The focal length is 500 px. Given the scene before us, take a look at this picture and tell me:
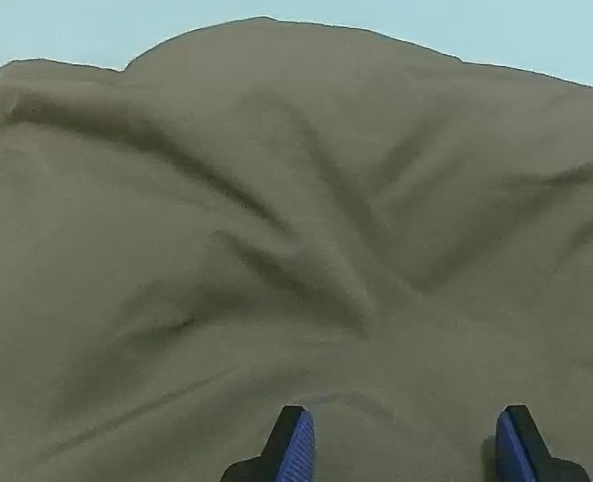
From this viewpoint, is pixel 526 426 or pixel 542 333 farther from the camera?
pixel 542 333

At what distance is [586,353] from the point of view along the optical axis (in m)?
0.119

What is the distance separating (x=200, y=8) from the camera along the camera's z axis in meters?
0.488

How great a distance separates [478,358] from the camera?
0.407ft

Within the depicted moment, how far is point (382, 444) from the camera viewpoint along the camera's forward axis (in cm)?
11.0

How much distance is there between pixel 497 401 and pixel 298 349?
5.4 centimetres

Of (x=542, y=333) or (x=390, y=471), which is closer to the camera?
(x=390, y=471)

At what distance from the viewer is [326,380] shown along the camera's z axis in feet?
0.405

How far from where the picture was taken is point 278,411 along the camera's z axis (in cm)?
11.9

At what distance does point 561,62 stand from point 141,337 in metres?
0.459

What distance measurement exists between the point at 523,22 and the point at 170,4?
0.393m

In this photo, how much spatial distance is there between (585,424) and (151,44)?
0.446 m

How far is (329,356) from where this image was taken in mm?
129

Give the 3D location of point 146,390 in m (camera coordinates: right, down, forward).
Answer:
(-0.041, 0.038, 0.126)

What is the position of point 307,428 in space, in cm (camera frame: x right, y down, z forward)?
(0.1, 4.2, 10.7)

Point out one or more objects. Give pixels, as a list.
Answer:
- olive garment (346, 260)

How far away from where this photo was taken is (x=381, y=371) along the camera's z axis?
12.4cm
